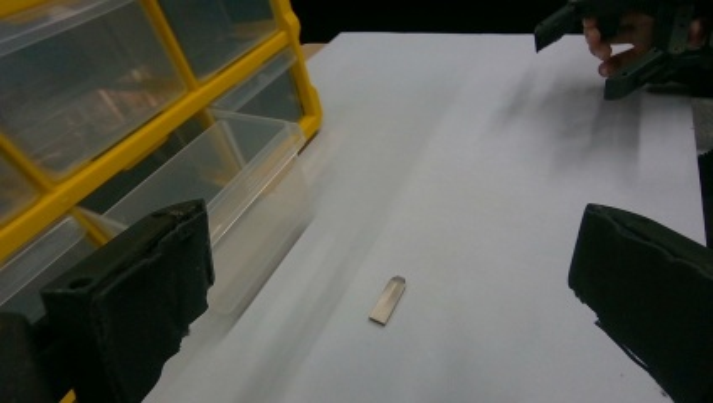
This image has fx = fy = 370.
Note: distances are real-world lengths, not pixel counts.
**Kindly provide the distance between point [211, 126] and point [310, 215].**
0.114 metres.

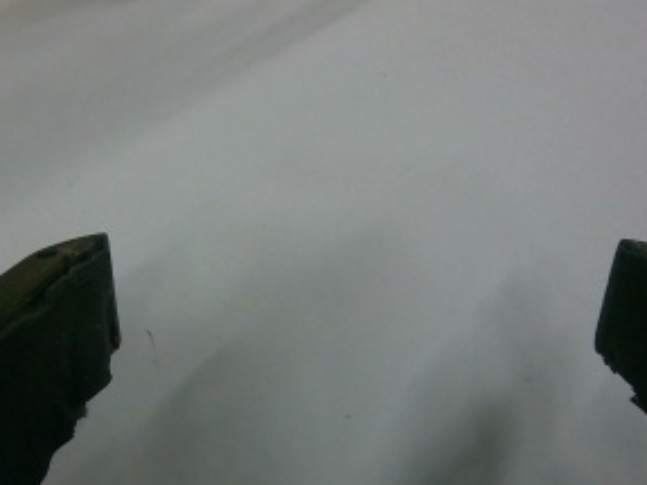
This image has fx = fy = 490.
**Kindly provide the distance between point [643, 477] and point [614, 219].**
0.072 metres.

